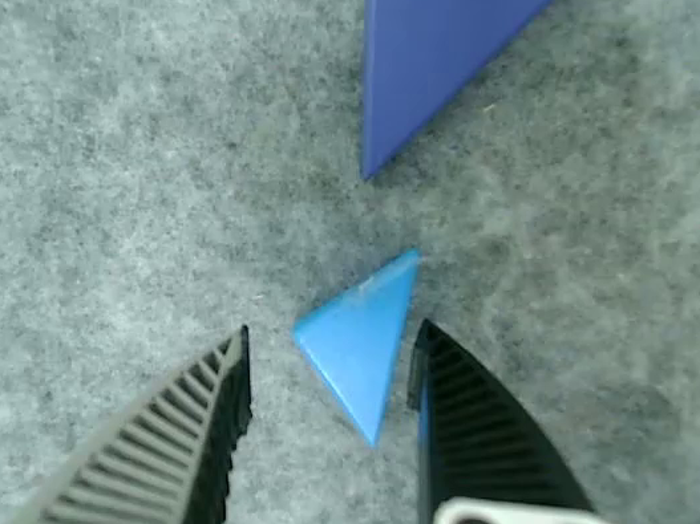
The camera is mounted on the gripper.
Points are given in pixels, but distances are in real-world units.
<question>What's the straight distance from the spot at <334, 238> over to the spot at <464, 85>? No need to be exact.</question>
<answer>4 cm</answer>
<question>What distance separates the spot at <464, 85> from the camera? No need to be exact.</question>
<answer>13 cm</answer>
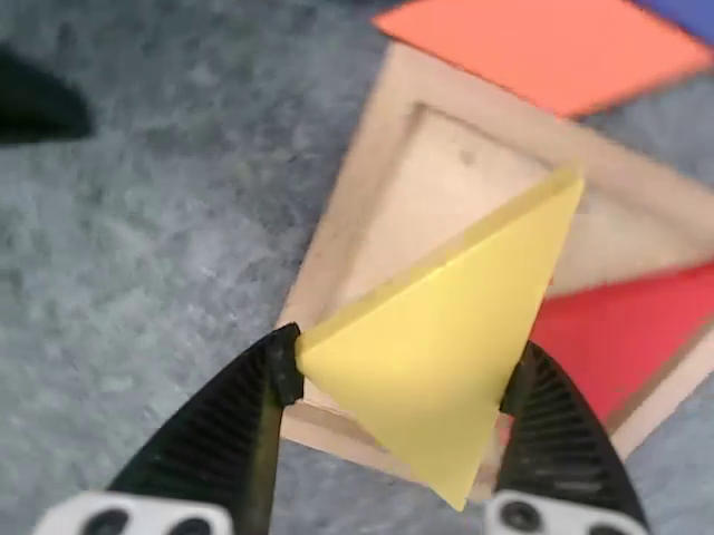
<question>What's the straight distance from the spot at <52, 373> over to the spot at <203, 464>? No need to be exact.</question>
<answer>11 cm</answer>
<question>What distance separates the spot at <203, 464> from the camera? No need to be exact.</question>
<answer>8 cm</answer>
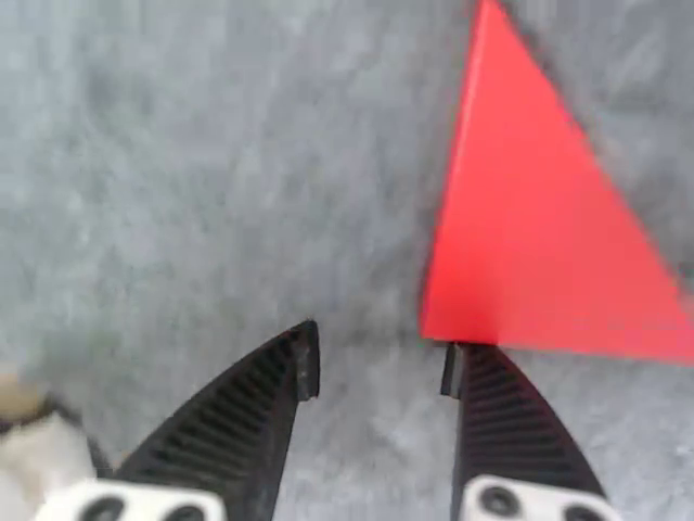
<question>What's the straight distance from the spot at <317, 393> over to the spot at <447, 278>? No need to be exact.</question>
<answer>4 cm</answer>
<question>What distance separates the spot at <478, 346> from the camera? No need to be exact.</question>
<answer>12 cm</answer>
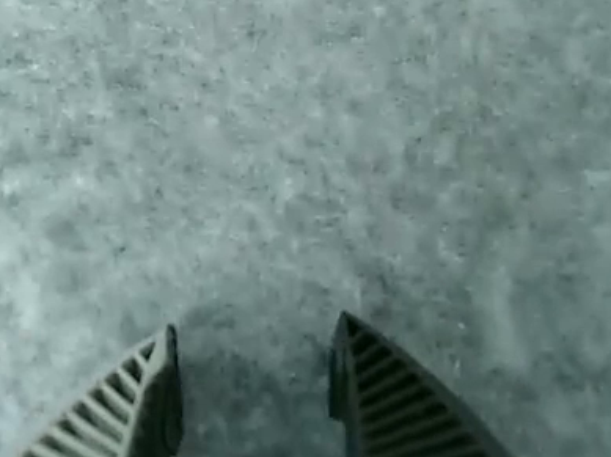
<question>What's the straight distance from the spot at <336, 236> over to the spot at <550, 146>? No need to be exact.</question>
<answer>5 cm</answer>
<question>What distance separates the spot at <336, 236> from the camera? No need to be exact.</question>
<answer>15 cm</answer>
